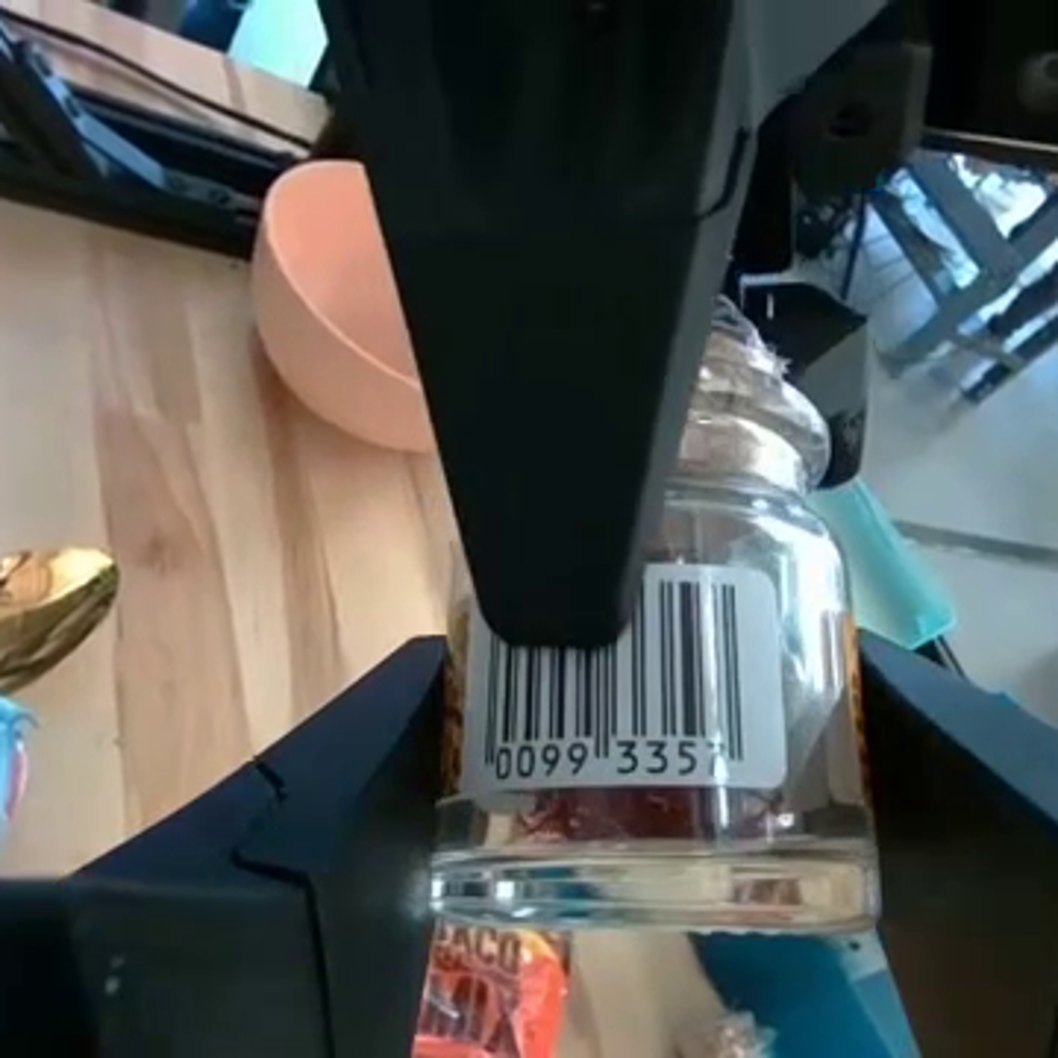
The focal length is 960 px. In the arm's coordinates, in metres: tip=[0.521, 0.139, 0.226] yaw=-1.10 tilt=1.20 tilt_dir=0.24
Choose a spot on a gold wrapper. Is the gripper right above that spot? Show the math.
Gold wrapper: pixel (16, 615)
Where the gripper would land: (659, 683)
Error right in the image ≈ -0.086 m
Error up in the image ≈ 0.118 m
Image right, in the arm's axes = (cos(yaw), sin(yaw)) = (cos(-1.10), sin(-1.10)) = (0.454, -0.891)
Image up, in the arm's axes = (-sin(yaw), cos(yaw)) = (0.891, 0.454)
Move = error right × image right + error up × image up = -0.086 × (0.454, -0.891) + 0.118 × (0.891, 0.454) = (0.066, 0.130) m
Goal = tip + move = (0.521, 0.139) + (0.066, 0.130) = (0.587, 0.269) m
Length of the move = √(0.066² + 0.130²) = 0.146 m
Lined up (within 0.02 m)? 0.146 ≥ 0.02, so no
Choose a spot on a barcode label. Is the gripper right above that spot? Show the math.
Barcode label: pixel (615, 692)
Where the gripper would land: (659, 683)
Error right in the image ≈ -0.018 m
Error up in the image ≈ -0.018 m
Image right, in the arm's axes = (cos(yaw), sin(yaw)) = (cos(-1.10), sin(-1.10)) = (0.454, -0.891)
Image up, in the arm's axes = (-sin(yaw), cos(yaw)) = (0.891, 0.454)
Move = error right × image right + error up × image up = -0.018 × (0.454, -0.891) + (-0.018) × (0.891, 0.454) = (-0.024, 0.008) m
Goal = tip + move = (0.521, 0.139) + (-0.024, 0.008) = (0.497, 0.147) m
Length of the move = √((-0.024)² + 0.008²) = 0.025 m
Lined up (within 0.02 m)? 0.025 ≥ 0.02, so no
